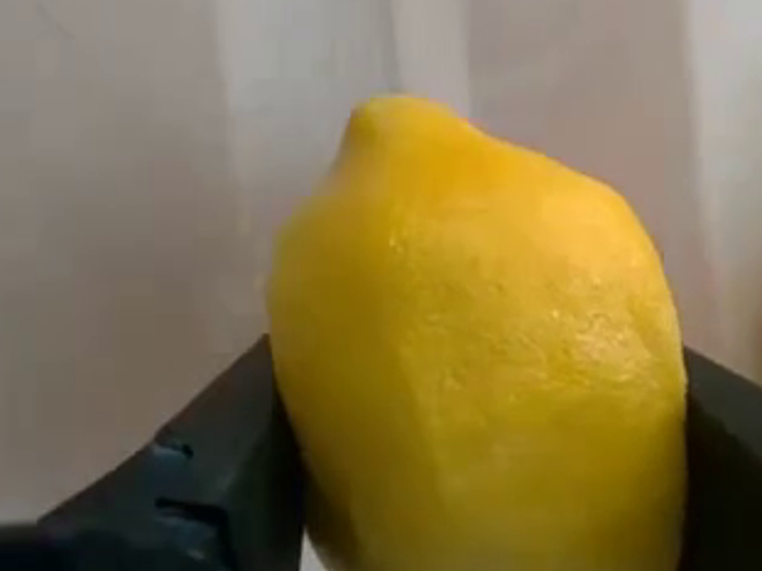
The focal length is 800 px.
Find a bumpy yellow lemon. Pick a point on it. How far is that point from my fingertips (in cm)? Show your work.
Where the fingertips would meet: pixel (465, 378), depth ≈ 10.9 cm
Bumpy yellow lemon: pixel (474, 322), depth ≈ 7.9 cm
Ahead = object depth - fingertip depth = 7.9 - 10.9 = -3.0 cm
Right of the fingertips ≈ -0.2 cm
Down from the fingertips ≈ -1.1 cm
Total distance = sqrt(ahead^2 + right^2 + down^2) = sqrt((-3.0)^2 + (-0.2)^2 + (-1.1)^2) = 3.2 cm
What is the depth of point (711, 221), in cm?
16.4
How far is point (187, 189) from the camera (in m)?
0.142
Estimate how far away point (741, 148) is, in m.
0.165
